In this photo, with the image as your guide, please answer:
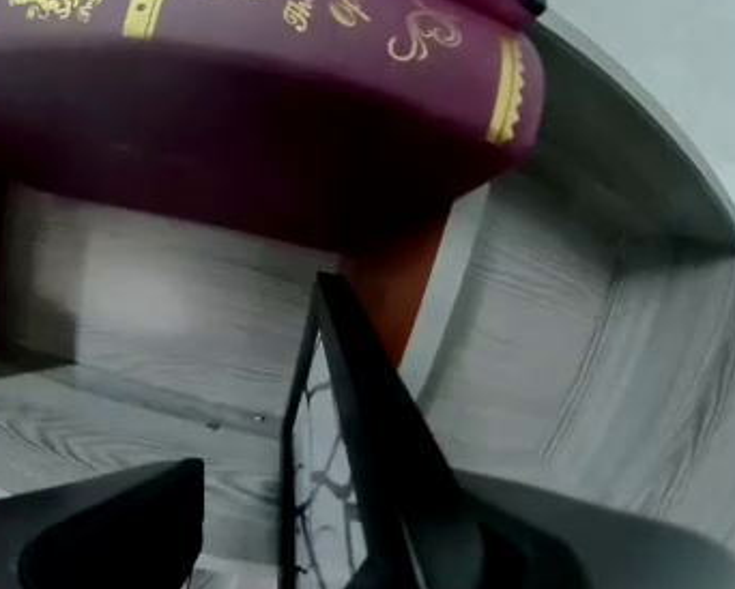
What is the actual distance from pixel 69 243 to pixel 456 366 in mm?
323

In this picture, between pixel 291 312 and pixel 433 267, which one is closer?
pixel 433 267

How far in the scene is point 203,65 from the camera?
0.054m

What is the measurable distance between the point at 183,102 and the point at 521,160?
85 mm

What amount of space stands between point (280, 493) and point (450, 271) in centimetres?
14.7

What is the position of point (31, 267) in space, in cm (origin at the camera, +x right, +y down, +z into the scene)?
(-25.0, -2.5, 16.3)

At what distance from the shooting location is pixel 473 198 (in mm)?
108

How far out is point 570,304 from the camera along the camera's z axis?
30.2 cm

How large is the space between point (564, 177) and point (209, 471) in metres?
0.346

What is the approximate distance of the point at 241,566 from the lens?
0.108 m

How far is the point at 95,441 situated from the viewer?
0.130 metres

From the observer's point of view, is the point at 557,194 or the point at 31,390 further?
the point at 557,194

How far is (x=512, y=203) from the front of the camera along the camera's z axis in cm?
26.2

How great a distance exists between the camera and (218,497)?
5.46 inches

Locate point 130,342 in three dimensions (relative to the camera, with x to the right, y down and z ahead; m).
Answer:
(-0.175, 0.036, 0.197)

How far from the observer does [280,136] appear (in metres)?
0.081

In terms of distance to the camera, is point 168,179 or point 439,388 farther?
point 439,388

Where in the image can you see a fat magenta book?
[196, 3]
